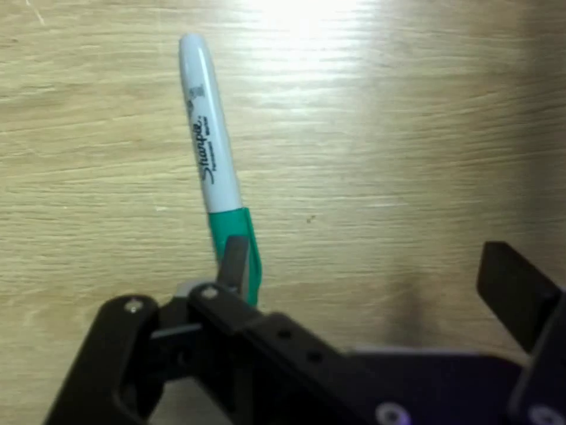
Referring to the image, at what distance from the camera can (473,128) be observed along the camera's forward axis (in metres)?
0.233

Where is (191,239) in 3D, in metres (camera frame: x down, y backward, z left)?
(0.014, -0.233, 0.049)

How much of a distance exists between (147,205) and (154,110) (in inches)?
1.98

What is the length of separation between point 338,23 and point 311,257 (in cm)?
12.3

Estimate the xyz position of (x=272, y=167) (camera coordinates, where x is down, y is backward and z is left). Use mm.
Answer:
(-24, -230, 6)

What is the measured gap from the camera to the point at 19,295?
233mm

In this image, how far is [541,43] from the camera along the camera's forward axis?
23.0 centimetres

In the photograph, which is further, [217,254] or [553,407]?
[217,254]

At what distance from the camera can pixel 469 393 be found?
0.279 feet

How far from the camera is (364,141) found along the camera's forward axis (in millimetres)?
231

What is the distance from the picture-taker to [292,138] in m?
0.229

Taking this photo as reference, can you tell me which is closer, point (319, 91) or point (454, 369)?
point (454, 369)

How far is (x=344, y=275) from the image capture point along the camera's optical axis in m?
0.239

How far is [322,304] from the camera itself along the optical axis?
0.241 metres

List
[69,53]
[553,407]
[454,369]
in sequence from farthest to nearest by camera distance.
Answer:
[69,53]
[454,369]
[553,407]

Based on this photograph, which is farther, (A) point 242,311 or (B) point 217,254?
(B) point 217,254

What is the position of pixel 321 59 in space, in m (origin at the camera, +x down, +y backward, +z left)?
(-0.079, -0.225, -0.020)

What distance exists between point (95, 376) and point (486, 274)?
0.132m

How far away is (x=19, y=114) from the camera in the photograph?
22.1cm

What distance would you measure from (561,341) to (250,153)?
0.548 feet

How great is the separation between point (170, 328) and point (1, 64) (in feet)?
0.617

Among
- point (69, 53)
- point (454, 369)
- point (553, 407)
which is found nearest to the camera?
point (553, 407)

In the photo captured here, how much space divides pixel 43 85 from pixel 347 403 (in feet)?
0.726
